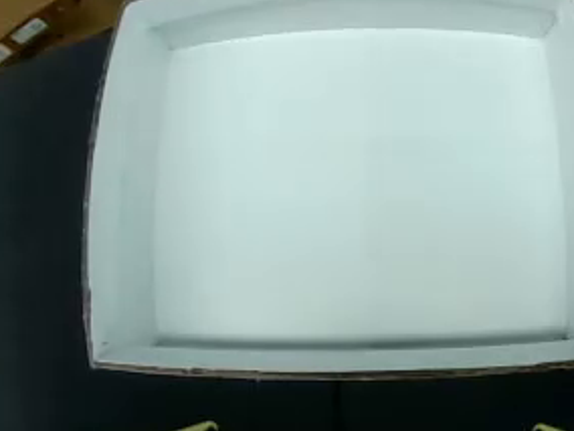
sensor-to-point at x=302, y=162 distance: 36.9 cm
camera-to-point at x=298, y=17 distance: 36.4 cm
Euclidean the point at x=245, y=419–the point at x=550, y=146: 37.0 cm
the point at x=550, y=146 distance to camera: 32.6 cm
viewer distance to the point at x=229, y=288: 36.6 cm
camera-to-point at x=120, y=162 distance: 33.7 cm
